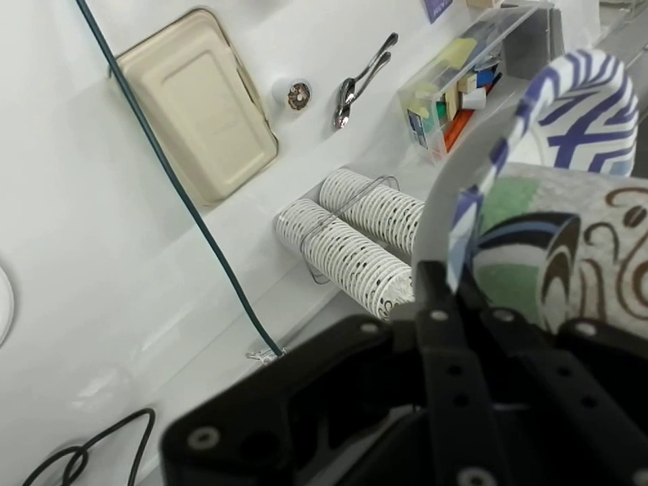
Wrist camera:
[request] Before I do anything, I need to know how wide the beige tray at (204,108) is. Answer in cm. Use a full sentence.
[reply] The beige tray at (204,108) is roughly 14.1cm across.
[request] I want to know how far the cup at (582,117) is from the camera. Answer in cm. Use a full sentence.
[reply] The camera sees the cup at (582,117) at a depth of 21.2cm.
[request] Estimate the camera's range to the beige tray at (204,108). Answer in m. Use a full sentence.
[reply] The range from the camera to the beige tray at (204,108) is 0.616m.
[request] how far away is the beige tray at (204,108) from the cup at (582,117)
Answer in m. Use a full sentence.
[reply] The segment joining the cup at (582,117) and the beige tray at (204,108) has a length of 0.504m.
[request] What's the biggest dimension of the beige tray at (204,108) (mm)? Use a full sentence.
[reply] In the real world, the longest dimension of the beige tray at (204,108) is about 216mm.
